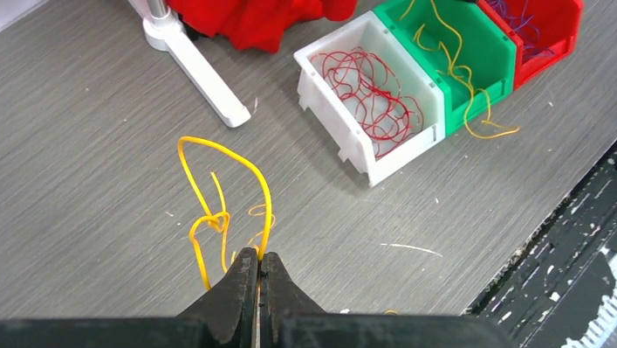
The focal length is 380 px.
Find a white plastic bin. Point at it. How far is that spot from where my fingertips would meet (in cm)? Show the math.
Where the fingertips would meet: pixel (256, 257), depth: about 14.9 cm
White plastic bin: pixel (364, 34), depth: about 48.5 cm
Ahead = object depth - fingertip depth = 48.5 - 14.9 = 33.6 cm
Right of the fingertips: about 13.4 cm
Down from the fingertips: about -24.7 cm
Total distance = sqrt(ahead^2 + right^2 + down^2) = sqrt(33.6^2 + 13.4^2 + (-24.7)^2) = 43.8 cm
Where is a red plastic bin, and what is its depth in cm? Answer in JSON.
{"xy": [554, 52], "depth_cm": 50.3}
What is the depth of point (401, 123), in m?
0.504
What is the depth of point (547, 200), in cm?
49.6
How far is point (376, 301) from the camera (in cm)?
45.6
